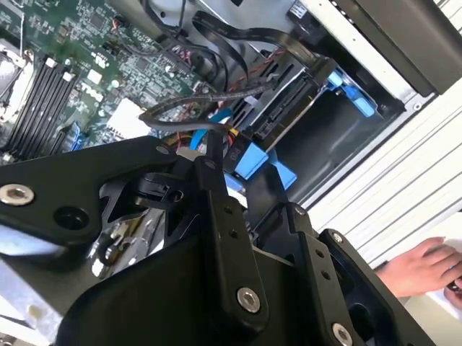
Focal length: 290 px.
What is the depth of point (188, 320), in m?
0.06
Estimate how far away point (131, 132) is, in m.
0.35
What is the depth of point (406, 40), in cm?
16.4
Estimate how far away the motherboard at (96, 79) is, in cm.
33.3
